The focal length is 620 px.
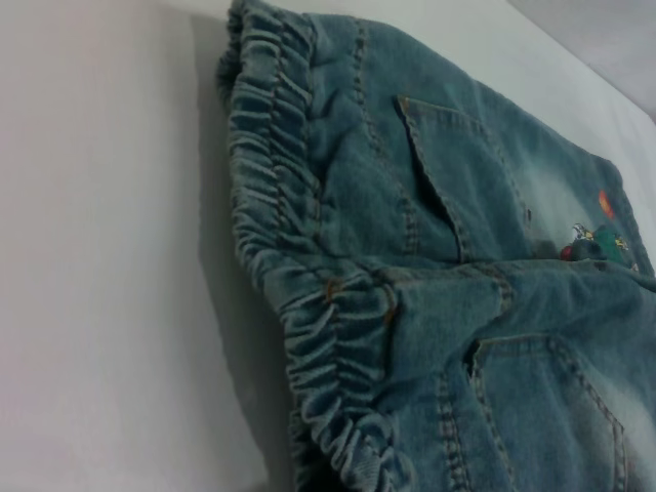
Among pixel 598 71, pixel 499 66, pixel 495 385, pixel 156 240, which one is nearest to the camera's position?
pixel 156 240

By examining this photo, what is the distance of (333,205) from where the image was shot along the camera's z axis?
0.250 meters

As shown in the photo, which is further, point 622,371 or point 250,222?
point 622,371

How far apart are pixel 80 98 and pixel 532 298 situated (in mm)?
216

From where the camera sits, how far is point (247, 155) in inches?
9.07

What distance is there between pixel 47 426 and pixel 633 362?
380 millimetres

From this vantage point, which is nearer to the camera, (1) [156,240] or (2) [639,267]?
(1) [156,240]

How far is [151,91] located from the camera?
0.749 ft

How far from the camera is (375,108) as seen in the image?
0.315 metres

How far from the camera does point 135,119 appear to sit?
0.718 feet

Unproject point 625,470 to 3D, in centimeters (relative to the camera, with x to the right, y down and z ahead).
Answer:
(17.9, 13.0, 37.0)

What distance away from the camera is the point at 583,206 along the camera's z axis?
520 mm

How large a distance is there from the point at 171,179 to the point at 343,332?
8.1cm

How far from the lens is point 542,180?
0.468 m

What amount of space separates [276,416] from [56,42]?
0.145 metres

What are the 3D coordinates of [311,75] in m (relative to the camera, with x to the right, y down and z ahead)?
(-0.004, -0.073, 0.263)

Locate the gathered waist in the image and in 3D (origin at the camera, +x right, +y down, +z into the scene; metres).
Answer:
(297, 287), at (-0.007, 0.012, 0.199)

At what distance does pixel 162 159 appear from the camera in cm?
22.1
